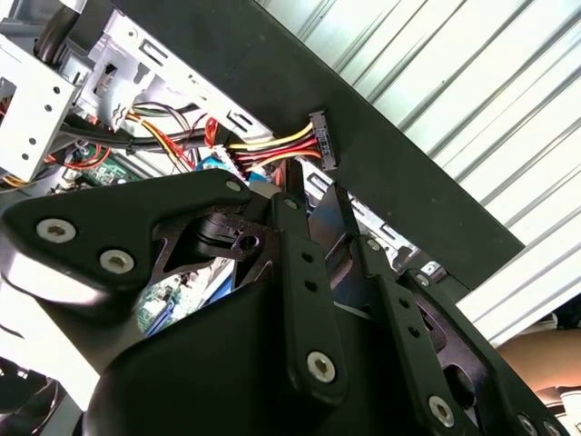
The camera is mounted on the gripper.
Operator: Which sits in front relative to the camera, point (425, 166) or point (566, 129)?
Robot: Point (425, 166).
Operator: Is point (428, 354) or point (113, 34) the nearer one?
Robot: Point (428, 354).
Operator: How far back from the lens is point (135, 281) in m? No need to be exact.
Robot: 0.07 m.
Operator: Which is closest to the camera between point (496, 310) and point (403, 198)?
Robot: Point (403, 198).
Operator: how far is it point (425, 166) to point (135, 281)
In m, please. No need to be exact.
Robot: 0.14 m.
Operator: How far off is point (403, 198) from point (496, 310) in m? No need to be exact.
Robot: 0.34 m.
